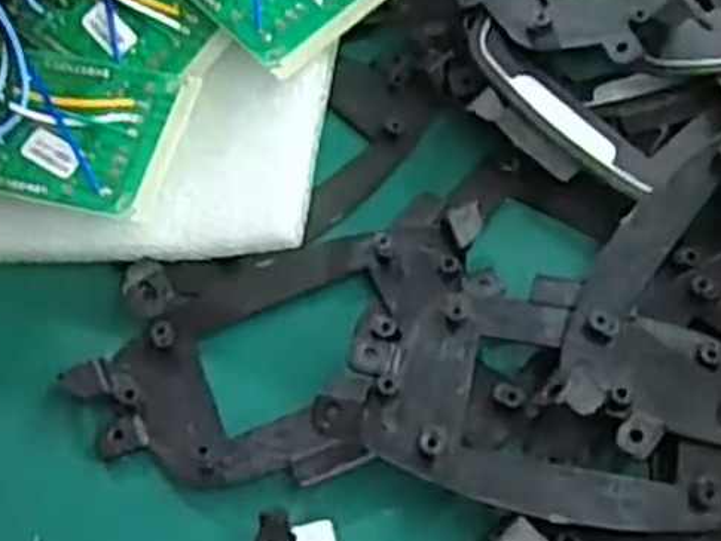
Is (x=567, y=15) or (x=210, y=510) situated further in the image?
(x=567, y=15)

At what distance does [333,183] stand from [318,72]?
36mm

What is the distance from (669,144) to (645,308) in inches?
2.07

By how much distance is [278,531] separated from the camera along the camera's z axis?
0.865 feet

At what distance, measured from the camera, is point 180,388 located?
0.312 meters

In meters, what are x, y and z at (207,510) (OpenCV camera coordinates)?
(-0.040, 0.062, 0.293)

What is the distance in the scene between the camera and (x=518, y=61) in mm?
343

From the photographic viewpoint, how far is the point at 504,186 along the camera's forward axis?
338mm

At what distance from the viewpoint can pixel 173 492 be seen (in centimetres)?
29.8

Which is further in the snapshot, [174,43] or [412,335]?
[174,43]

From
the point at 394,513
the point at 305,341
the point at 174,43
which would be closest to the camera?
the point at 394,513

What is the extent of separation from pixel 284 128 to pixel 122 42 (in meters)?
0.065

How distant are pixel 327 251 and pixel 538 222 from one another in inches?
2.53

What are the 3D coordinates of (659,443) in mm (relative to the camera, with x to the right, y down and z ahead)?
(75, 44, 280)

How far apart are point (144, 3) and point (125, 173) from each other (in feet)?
0.199

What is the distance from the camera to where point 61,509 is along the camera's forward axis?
29.8 cm

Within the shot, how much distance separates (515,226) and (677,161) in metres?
0.051

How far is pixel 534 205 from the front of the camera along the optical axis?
1.096ft

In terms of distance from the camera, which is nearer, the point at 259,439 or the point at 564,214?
the point at 259,439

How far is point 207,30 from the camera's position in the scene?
35.2 cm

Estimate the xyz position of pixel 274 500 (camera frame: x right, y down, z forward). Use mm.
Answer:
(-22, 59, 290)

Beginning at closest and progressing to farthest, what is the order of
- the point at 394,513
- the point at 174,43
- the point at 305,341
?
the point at 394,513 < the point at 305,341 < the point at 174,43

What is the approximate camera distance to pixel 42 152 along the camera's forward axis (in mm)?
339
